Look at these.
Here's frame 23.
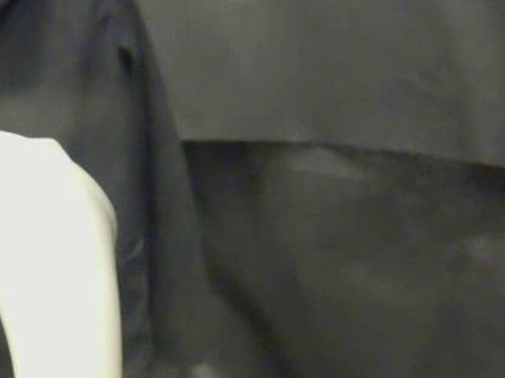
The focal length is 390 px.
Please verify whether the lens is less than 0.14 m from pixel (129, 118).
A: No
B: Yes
A: No
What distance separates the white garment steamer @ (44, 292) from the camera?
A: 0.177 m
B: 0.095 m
B: 0.095 m
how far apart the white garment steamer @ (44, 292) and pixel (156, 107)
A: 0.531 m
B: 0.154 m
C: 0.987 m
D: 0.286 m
D: 0.286 m
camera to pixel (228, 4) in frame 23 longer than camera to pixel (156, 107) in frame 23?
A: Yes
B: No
A: Yes
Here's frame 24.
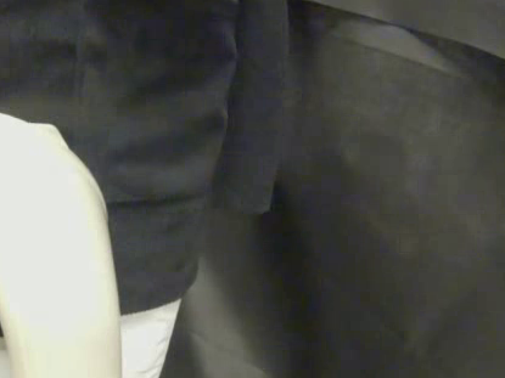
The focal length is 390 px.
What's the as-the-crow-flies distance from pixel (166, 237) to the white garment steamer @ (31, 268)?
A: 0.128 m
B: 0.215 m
A: 0.128 m
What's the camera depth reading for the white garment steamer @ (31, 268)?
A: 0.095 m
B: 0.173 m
A: 0.095 m
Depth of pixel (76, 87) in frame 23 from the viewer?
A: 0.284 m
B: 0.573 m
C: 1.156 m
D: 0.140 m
A: 0.284 m
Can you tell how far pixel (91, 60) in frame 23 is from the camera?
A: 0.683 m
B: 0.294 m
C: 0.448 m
B: 0.294 m
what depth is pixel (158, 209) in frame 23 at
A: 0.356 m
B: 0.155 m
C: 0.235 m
A: 0.356 m
